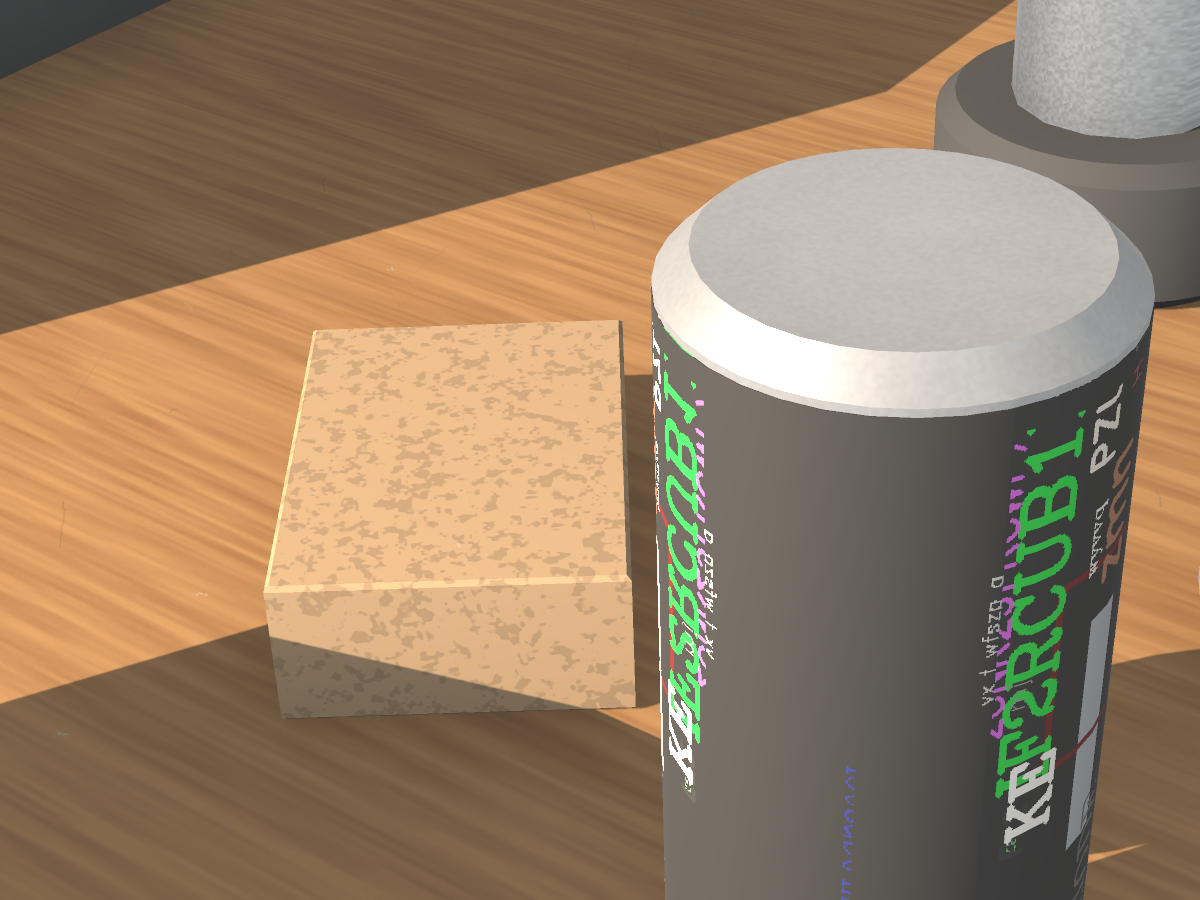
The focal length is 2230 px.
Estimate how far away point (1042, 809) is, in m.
0.251
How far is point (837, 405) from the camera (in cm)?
21.7
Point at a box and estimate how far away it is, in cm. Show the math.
Location: (456, 524)
Edge pixels: (276, 525), (628, 513)
Size in pixels = sqrt((628 - 276)^2 + (525 - 513)^2) = 352 px
Actual size ≈ 6.0 cm
Depth = focal length * actual size / size in pixels = 2230 * 6.0 / 352 = 38.0 cm
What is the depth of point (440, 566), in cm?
36.8
